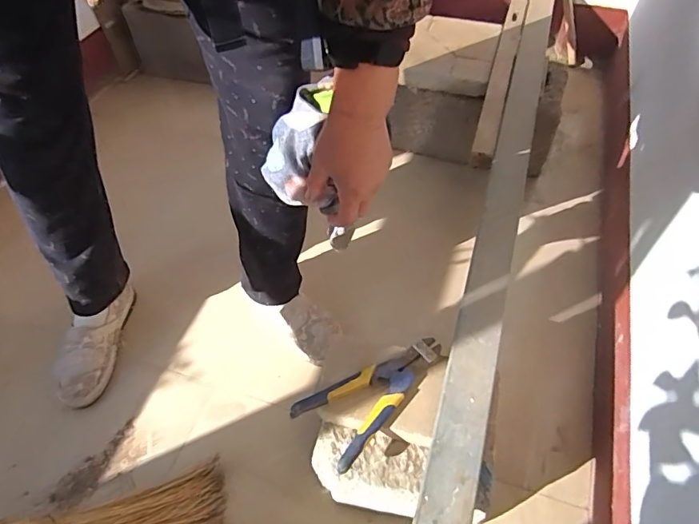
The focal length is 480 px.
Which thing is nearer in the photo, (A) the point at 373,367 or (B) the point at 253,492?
(A) the point at 373,367

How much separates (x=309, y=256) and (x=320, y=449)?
0.451 metres

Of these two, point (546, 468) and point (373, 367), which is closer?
point (373, 367)

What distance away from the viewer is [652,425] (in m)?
0.544

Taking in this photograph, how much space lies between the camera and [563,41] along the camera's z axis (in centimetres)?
135.8

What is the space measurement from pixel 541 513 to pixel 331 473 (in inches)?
12.82

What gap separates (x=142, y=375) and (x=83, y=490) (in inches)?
13.46

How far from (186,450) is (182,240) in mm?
594

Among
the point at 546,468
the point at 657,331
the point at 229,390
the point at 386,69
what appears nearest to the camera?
the point at 386,69

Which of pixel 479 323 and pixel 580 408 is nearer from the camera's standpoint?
pixel 479 323

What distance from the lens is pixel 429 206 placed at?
1101 millimetres

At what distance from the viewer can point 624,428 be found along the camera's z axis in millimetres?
629

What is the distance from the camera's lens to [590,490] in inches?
27.23

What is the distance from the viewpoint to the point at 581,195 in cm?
106.4

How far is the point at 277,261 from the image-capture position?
0.778 meters

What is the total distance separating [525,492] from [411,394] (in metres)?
0.263

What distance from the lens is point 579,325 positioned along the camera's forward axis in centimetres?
88.2

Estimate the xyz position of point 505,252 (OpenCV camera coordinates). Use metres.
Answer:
(0.219, -0.013, 0.676)

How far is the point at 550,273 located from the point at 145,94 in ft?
3.429

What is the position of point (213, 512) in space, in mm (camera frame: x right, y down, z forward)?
(-194, 358, 690)

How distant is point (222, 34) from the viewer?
1.513 ft

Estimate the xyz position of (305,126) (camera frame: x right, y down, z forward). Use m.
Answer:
(-0.044, -0.138, 0.491)

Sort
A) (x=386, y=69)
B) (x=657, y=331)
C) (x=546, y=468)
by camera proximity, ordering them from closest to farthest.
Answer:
(x=386, y=69), (x=657, y=331), (x=546, y=468)
